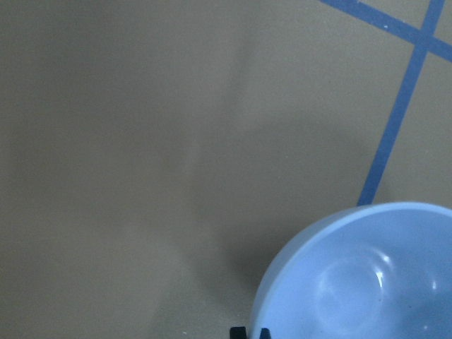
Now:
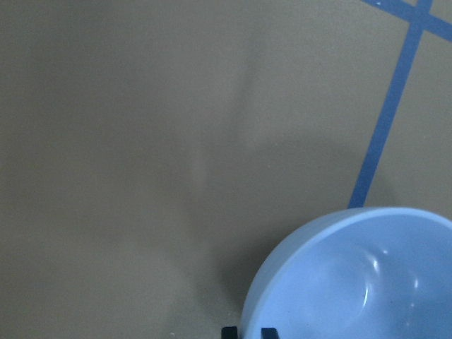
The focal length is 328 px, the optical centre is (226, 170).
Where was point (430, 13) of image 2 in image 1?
[434, 36]
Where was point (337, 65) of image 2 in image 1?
[346, 83]
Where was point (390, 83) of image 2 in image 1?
[395, 100]
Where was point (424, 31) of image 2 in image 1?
[428, 52]
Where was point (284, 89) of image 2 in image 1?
[296, 104]
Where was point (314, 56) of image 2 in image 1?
[325, 74]
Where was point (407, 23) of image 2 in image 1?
[412, 45]
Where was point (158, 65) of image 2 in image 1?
[181, 80]
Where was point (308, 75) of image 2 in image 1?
[319, 91]
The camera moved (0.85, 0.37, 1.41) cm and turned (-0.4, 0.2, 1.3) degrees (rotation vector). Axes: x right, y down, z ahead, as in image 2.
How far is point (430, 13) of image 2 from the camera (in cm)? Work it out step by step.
Same point in image 1: (434, 36)
Lens distortion: small
With the camera's turn undone = (434, 36) rotated by (0.4, -0.2, -1.3) degrees = (430, 29)
Shift in y = 29 - 13 = 16 px
Pixels from centre = 29 - 170 = -141 px
Depth = (focal length * move down - pixels from centre * move ahead) / shift = (328 * 0.37 - (-141) * 1.41) / 16 = (121.36 - (-198.81)) / 16 = 320.17 / 16 = 20.0 cm
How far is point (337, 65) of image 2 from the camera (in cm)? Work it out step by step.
Same point in image 1: (346, 83)
Lens distortion: small
With the camera's turn undone = (346, 83) rotated by (0.4, -0.2, -1.3) degrees = (343, 78)
Shift in y = 78 - 65 = 13 px
Pixels from centre = 78 - 170 = -92 px
Depth = (focal length * move down - pixels from centre * move ahead) / shift = (328 * 0.37 - (-92) * 1.41) / 13 = (121.36 - (-129.72)) / 13 = 251.08 / 13 = 19.3 cm
